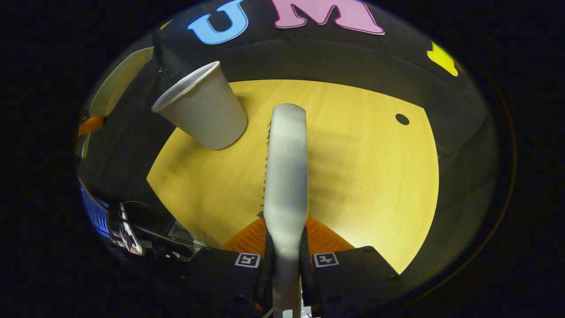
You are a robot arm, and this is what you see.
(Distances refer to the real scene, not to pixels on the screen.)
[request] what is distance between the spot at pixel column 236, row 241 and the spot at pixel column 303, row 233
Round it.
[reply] 0.05 m
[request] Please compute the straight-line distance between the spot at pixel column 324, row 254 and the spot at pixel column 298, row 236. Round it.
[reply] 0.03 m
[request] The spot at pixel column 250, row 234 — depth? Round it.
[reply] 0.10 m
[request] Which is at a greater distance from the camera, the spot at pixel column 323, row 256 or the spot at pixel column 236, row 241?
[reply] The spot at pixel column 236, row 241
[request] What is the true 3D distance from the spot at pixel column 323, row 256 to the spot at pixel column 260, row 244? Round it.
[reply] 0.05 m
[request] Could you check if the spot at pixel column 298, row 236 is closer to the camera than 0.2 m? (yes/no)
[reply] Yes
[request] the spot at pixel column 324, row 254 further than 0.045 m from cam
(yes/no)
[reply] Yes
